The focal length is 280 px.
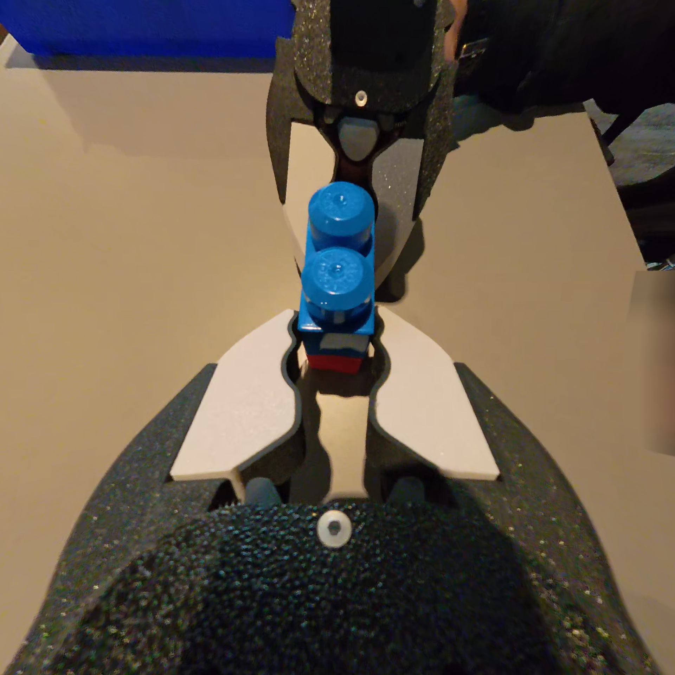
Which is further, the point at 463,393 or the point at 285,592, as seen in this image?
the point at 463,393

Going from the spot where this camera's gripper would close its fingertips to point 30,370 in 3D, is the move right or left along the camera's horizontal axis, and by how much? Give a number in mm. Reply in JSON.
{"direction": "left", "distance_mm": 198}

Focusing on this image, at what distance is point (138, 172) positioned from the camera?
238 mm

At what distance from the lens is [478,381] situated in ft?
0.29

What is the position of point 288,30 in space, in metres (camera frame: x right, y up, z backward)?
(-0.046, 0.288, -0.266)

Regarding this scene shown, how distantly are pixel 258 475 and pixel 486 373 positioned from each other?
0.551 ft

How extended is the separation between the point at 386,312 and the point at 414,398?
5.1 centimetres

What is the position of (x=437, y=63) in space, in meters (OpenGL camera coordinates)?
(0.048, 0.130, -0.134)

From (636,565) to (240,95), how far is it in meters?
0.45

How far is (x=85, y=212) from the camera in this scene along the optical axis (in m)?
0.22

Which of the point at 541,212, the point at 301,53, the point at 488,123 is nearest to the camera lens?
the point at 301,53

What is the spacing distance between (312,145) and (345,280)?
0.329 ft

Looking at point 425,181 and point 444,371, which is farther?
point 425,181

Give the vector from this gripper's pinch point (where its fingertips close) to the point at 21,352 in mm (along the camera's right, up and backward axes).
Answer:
(-208, -20, -43)

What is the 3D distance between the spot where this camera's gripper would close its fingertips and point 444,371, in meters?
0.07

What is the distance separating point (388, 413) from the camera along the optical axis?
0.08 m

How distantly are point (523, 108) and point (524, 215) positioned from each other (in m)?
0.12

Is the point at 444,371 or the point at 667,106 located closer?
the point at 444,371

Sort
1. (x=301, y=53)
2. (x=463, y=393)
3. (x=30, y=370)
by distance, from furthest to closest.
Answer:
(x=30, y=370), (x=301, y=53), (x=463, y=393)

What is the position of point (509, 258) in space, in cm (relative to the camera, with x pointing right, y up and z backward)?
(13.1, 6.0, -21.5)

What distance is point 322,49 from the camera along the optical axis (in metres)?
0.13

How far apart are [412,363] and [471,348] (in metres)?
0.12

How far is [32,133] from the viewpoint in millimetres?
251

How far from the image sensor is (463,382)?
3.46 inches

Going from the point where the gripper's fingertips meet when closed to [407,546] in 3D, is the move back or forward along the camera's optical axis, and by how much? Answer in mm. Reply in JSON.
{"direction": "back", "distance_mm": 96}

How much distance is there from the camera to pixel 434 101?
0.14 m

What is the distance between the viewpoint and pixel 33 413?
17.5 cm
